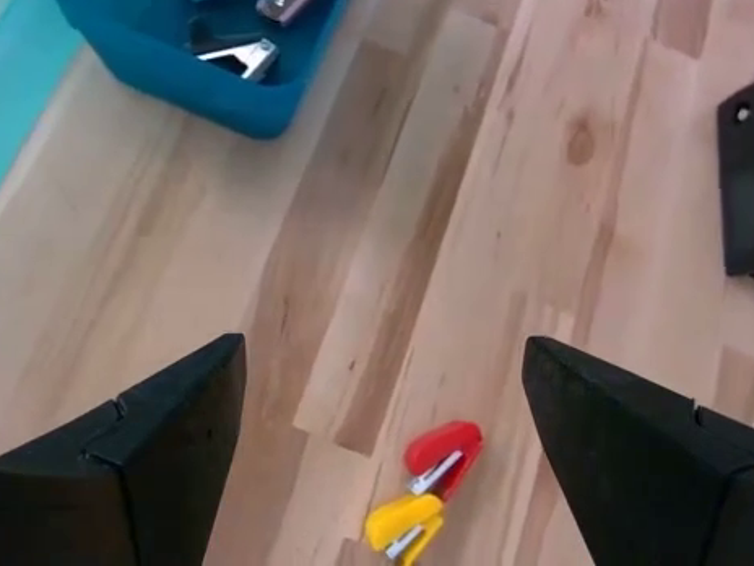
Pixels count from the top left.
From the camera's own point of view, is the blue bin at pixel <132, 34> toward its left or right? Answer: Left.
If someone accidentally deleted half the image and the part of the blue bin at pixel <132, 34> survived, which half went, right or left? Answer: Right.
